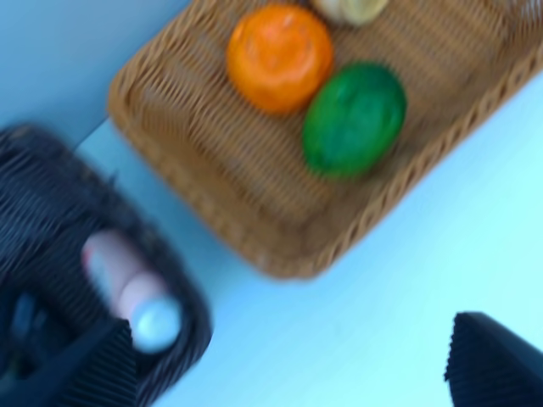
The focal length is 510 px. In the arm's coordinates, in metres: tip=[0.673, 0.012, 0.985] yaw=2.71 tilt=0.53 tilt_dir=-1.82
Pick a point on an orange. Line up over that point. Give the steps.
Orange: at (280, 54)
Going straight down, the gripper lands at: (316, 289)
Error right in the picture ≈ -0.018 m
Error up in the picture ≈ 0.151 m
Picture right, in the arm's axes = (cos(yaw), sin(yaw)) = (cos(2.71), sin(2.71)) = (-0.908, 0.418)
Picture up, in the arm's axes = (-sin(yaw), cos(yaw)) = (-0.418, -0.908)
Move = error right × picture right + error up × picture up = -0.018 × (-0.908, 0.418) + 0.151 × (-0.418, -0.908) = (-0.047, -0.145) m
Goal = tip + move = (0.673, 0.012) + (-0.047, -0.145) = (0.626, -0.133) m
Length of the move = √((-0.047)² + (-0.145)²) = 0.152 m
Lined up before moving (within 0.02 m)? 0.152 ≥ 0.02, so no
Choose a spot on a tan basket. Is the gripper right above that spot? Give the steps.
Tan basket: at (461, 54)
Going straight down, the gripper lands at: (316, 289)
Error right in the picture ≈ 0.106 m
Error up in the picture ≈ 0.166 m
Picture right, in the arm's axes = (cos(yaw), sin(yaw)) = (cos(2.71), sin(2.71)) = (-0.908, 0.418)
Picture up, in the arm's axes = (-sin(yaw), cos(yaw)) = (-0.418, -0.908)
Move = error right × picture right + error up × picture up = 0.106 × (-0.908, 0.418) + 0.166 × (-0.418, -0.908) = (-0.166, -0.106) m
Goal = tip + move = (0.673, 0.012) + (-0.166, -0.106) = (0.507, -0.094) m
Length of the move = √((-0.166)² + (-0.106)²) = 0.197 m
Lined up (within 0.02 m)? 0.197 ≥ 0.02, so no
